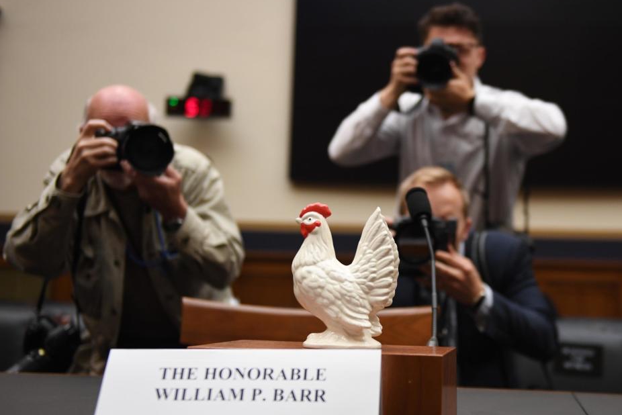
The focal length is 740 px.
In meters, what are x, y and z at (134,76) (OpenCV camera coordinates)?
(-0.90, -0.67, 3.79)

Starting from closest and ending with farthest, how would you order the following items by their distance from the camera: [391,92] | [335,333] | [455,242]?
[335,333] < [455,242] < [391,92]

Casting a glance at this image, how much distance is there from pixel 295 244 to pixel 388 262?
2.86m

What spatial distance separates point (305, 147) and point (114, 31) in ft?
3.84

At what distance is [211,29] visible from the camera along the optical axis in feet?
12.5

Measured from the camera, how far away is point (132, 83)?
3.79m

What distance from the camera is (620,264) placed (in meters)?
3.45

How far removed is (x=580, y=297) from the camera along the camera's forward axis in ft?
11.5

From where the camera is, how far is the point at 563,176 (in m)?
3.50

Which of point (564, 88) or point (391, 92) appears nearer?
point (391, 92)

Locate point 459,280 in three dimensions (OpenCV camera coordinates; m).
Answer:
(0.31, 0.15, 1.56)

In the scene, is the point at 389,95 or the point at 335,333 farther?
the point at 389,95

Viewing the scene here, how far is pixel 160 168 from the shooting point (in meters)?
1.60

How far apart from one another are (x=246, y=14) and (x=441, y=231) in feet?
8.37

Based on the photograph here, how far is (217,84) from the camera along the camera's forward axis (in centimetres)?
370

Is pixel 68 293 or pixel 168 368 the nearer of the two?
pixel 168 368

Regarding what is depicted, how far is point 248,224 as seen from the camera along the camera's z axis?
3.71m

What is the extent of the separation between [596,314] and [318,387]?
3126 millimetres

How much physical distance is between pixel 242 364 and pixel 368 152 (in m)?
1.60

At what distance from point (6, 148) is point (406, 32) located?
2.12 meters

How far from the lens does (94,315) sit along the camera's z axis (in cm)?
170

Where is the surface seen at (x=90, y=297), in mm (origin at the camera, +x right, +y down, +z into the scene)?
(-504, 205, 1695)

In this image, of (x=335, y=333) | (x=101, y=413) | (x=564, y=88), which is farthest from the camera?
(x=564, y=88)
